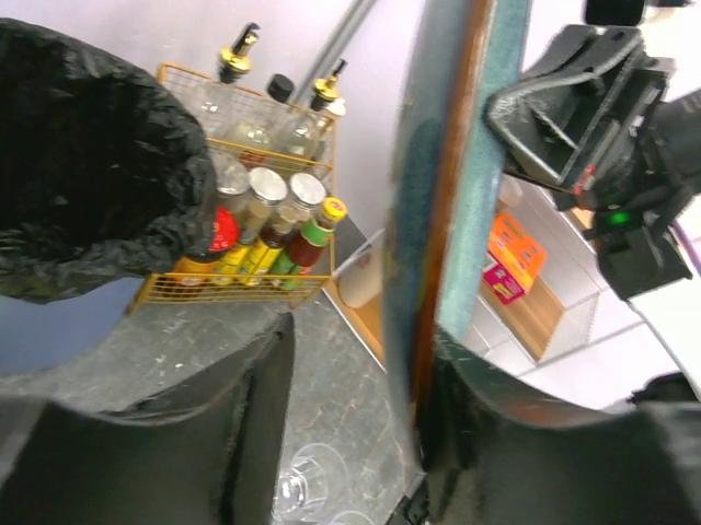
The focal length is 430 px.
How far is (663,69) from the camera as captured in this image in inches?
10.05

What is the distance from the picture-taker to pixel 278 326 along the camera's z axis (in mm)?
130

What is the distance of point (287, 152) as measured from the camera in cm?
61.5

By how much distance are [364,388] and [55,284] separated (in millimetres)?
531

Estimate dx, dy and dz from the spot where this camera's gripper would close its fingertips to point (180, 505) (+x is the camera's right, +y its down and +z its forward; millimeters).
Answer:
(-23, 16, -87)

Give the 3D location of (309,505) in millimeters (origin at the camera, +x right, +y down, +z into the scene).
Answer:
(-63, 320, 562)

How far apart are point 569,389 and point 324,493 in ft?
1.634

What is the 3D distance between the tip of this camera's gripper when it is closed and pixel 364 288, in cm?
60.0

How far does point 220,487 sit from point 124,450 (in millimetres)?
29

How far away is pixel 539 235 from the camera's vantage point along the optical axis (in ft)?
2.351

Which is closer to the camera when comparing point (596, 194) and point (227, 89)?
point (596, 194)

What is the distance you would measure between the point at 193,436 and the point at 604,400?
2.890ft

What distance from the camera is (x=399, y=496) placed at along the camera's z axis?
64.9cm

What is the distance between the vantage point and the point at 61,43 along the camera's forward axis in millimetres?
376

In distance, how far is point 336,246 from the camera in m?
0.873

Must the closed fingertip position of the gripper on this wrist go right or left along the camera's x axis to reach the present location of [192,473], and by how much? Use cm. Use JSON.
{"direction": "left", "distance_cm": 2.1}

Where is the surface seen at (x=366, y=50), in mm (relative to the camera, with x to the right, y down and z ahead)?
(18, -428, 857)

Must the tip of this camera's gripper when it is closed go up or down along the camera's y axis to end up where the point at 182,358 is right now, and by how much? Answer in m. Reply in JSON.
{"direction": "down", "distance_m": 0.107}

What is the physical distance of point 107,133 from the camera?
0.429 metres

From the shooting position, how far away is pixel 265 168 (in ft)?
1.921

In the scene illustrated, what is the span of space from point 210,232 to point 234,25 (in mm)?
458

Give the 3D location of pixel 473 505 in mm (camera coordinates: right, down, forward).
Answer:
(20, 41, 71)

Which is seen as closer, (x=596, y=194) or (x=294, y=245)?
(x=596, y=194)

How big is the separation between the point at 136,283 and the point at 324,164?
0.332 m

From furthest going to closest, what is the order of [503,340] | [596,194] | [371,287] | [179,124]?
[503,340]
[371,287]
[179,124]
[596,194]

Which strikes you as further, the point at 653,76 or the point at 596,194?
the point at 596,194

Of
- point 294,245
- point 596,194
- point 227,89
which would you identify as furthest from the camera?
point 294,245
